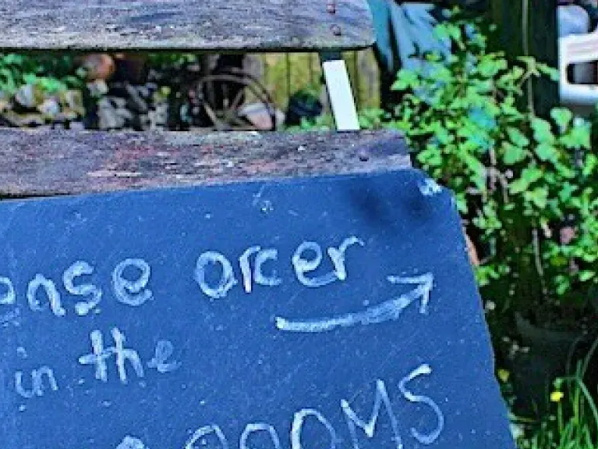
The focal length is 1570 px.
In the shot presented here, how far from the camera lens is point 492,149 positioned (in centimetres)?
382

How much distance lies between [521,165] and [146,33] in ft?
6.21

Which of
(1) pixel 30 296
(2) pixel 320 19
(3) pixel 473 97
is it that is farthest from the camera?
(3) pixel 473 97

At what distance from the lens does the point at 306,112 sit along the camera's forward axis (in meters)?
6.13

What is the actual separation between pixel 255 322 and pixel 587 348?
1882mm

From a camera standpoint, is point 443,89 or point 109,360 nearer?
point 109,360

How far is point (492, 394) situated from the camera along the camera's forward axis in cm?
220

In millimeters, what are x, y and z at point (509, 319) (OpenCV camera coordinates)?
(543, 246, 4030)

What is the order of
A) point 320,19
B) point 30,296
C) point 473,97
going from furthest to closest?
point 473,97
point 320,19
point 30,296

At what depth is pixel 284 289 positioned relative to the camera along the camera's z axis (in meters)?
2.11

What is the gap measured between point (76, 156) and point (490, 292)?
2048 mm

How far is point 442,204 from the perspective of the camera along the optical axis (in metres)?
2.24

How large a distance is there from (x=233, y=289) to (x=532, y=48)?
213cm

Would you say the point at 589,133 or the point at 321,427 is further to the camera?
the point at 589,133

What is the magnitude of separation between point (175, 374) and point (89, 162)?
0.32 m

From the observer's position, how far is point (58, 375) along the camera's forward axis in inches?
77.9

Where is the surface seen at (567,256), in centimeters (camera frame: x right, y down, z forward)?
(62, 7, 360)

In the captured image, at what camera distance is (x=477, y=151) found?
378cm

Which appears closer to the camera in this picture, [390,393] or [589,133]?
[390,393]

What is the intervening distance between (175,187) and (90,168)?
0.13m

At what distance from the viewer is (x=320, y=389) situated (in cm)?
211

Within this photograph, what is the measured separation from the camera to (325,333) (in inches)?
83.6

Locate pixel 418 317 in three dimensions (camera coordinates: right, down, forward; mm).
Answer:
(166, 129, 2179)
